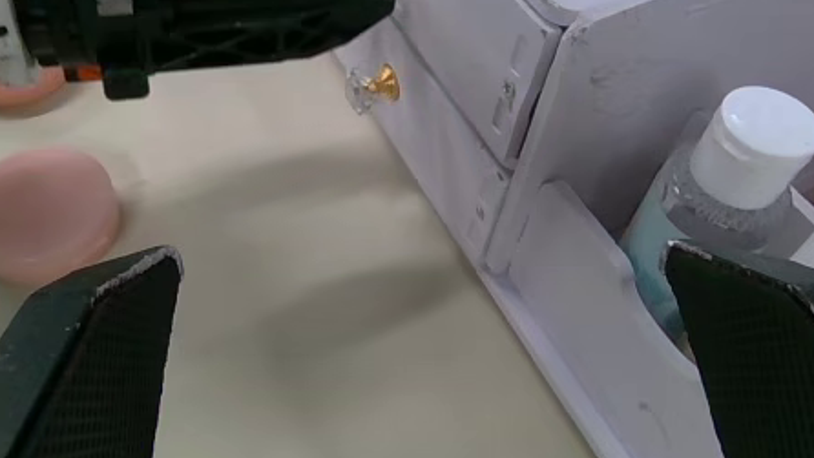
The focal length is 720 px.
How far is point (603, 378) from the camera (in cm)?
20.8
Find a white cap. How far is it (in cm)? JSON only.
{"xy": [763, 135], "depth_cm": 15.6}
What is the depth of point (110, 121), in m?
0.296
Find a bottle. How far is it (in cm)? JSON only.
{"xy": [718, 194], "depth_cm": 16.7}
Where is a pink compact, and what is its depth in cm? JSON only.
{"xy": [41, 212], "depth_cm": 25.4}
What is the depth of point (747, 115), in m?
0.159
